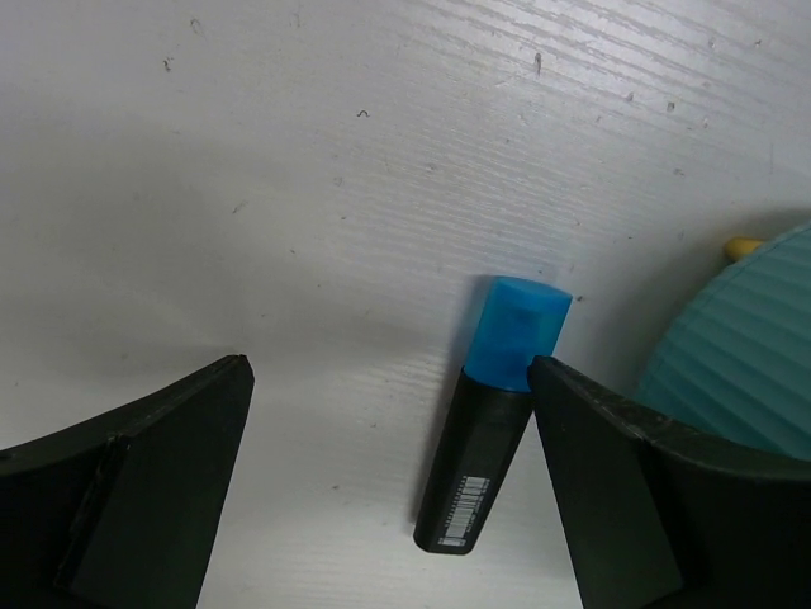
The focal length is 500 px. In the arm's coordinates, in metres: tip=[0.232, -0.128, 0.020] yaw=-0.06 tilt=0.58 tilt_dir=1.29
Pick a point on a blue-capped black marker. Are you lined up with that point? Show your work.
Blue-capped black marker: pixel (525, 311)
Where the gripper would land: (386, 350)
Error right in the image: about 0.040 m
Error up in the image: about 0.015 m
Image right, in the arm's axes = (cos(yaw), sin(yaw)) = (cos(-0.06), sin(-0.06)) = (0.998, -0.060)
Image up, in the arm's axes = (-sin(yaw), cos(yaw)) = (0.060, 0.998)
Move = error right * image right + error up * image up = 0.040 * (0.998, -0.060) + 0.015 * (0.060, 0.998) = (0.041, 0.013) m
New position = tip + move = (0.232, -0.128) + (0.041, 0.013) = (0.273, -0.115) m
Distance to move = sqrt(0.041^2 + 0.013^2) = 0.043 m
Lined up (within 0.02 m)? 0.043 >= 0.02, so no
